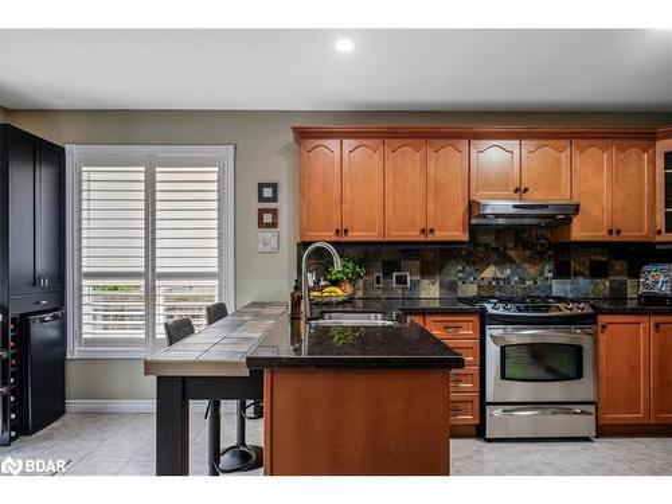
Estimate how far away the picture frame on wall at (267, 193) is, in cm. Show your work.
Edges: (257, 192), (278, 192)
True span: about 17.3 cm
Span in pixels = 278 - 257 = 21 px
Focal length: about 480 px
Depth = focal length * true span / span in pixels = 480 * 17.3 / 21 = 395.4 cm
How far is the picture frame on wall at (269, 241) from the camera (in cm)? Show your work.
Edges: (267, 230), (267, 253)
True span: about 19.4 cm
Span in pixels = 253 - 230 = 23 px
Depth = focal length * true span / span in pixels = 480 * 19.4 / 23 = 404.9 cm
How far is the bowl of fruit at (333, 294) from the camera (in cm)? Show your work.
Edges: (309, 294), (352, 294)
True span: about 33.0 cm
Span in pixels = 352 - 309 = 43 px
Depth = focal length * true span / span in pixels = 480 * 33.0 / 43 = 368.4 cm
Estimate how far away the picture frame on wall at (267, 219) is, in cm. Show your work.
Edges: (267, 207), (267, 229)
True span: about 18.0 cm
Span in pixels = 229 - 207 = 22 px
Depth = focal length * true span / span in pixels = 480 * 18.0 / 22 = 392.7 cm
